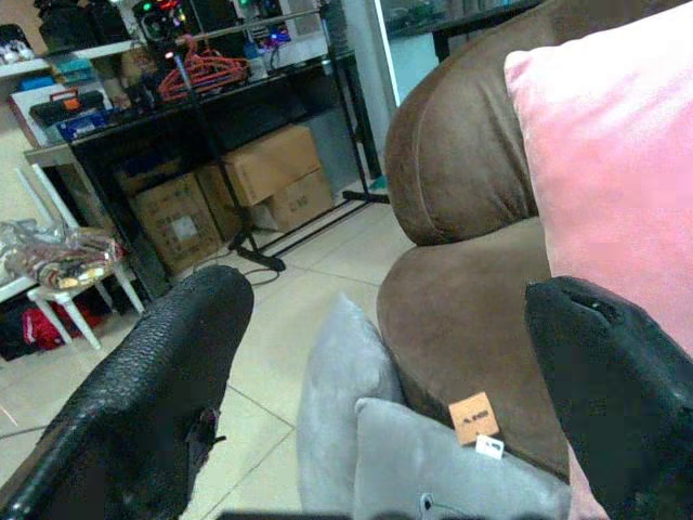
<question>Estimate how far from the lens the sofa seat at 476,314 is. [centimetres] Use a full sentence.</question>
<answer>The distance between the lens and the sofa seat at 476,314 is 56.4cm.</answer>
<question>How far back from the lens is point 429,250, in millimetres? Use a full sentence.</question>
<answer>Point 429,250 appears at a camera distance of 794mm.</answer>
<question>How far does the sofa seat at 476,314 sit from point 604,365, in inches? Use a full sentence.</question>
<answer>The distance separating point 604,365 and the sofa seat at 476,314 is roughly 20.0in.</answer>
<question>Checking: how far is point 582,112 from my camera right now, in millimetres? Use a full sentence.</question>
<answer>The z-distance from the camera to point 582,112 is 296mm.</answer>
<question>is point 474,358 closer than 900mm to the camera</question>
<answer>Yes.</answer>
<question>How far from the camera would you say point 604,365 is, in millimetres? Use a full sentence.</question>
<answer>From the viewpoint of this photo, point 604,365 is 73mm away.</answer>
